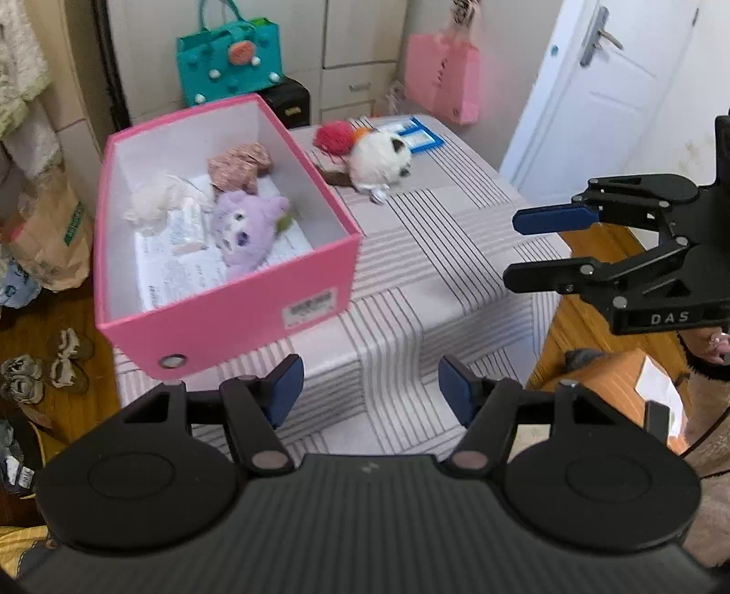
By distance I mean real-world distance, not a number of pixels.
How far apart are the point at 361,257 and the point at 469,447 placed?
33.2cm

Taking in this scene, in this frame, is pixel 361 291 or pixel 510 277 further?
pixel 361 291

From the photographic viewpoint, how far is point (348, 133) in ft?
1.582

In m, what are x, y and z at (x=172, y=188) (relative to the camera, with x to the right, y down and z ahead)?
(-0.236, -0.113, 0.350)

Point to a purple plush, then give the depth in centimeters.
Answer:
[247,229], 31.8 centimeters

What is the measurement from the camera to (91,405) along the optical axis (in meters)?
0.782

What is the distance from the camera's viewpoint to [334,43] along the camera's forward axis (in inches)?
40.24

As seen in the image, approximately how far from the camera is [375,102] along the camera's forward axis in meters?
1.340

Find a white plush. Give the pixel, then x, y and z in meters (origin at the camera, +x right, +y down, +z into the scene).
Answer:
(379, 160), at (0.014, -0.154, 0.414)

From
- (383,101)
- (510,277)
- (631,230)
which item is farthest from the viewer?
(631,230)

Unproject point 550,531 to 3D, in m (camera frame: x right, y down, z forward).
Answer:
(0.029, 0.040, 0.038)

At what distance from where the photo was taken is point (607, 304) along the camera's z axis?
5.10 inches

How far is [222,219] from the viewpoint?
33.6cm

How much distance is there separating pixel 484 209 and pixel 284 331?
1.099ft

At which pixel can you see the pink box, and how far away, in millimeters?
(228, 315), 238 millimeters

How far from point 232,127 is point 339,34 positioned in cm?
92.4

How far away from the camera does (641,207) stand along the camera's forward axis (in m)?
0.159

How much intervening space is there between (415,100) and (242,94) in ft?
2.037

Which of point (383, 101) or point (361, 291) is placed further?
point (383, 101)

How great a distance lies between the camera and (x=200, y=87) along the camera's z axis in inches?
29.34

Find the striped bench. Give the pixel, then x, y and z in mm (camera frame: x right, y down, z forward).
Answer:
(434,256), at (79, -31, 403)
